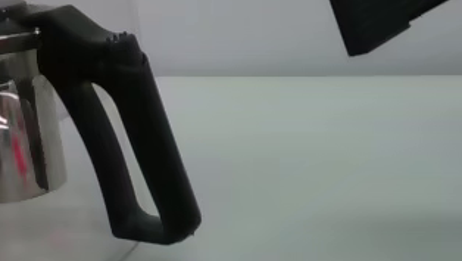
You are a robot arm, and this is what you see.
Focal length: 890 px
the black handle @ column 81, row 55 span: 4.3 in
